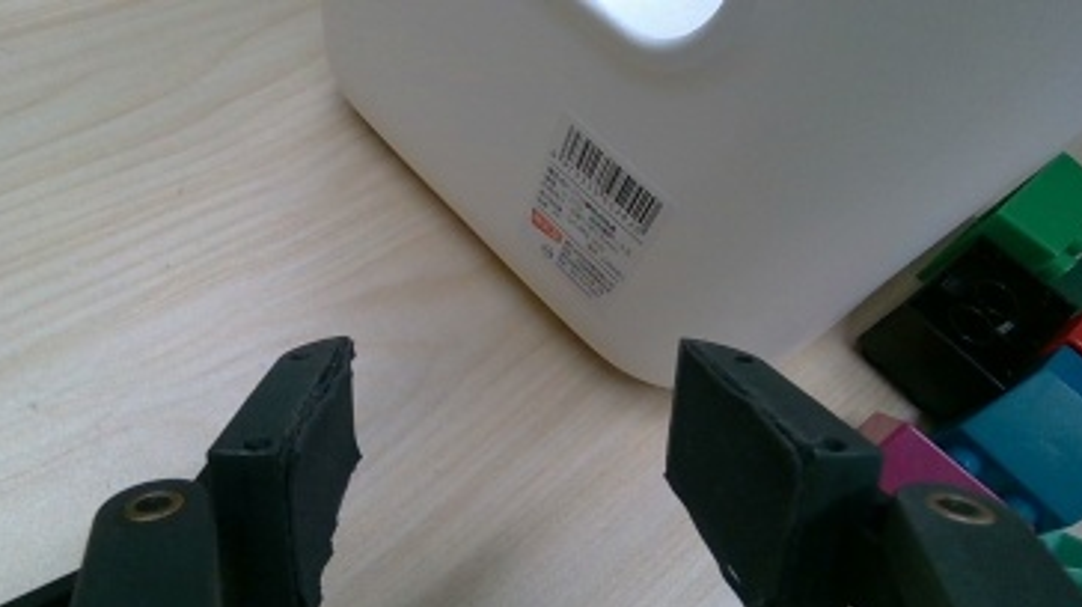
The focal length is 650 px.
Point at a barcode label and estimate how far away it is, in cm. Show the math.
Location: (584, 156)
Opposite edges: (565, 139), (653, 219)
Apparent size = √((653 - 565)² + (219 - 139)²) = 119 px
Real size ≈ 2.4 cm
Distance from the camera = focal length · real size / apparent size = 650 · 2.4 / 119 = 13.1 cm
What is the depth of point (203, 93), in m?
0.20
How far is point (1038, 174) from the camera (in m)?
0.20
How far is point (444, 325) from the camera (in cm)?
17.5
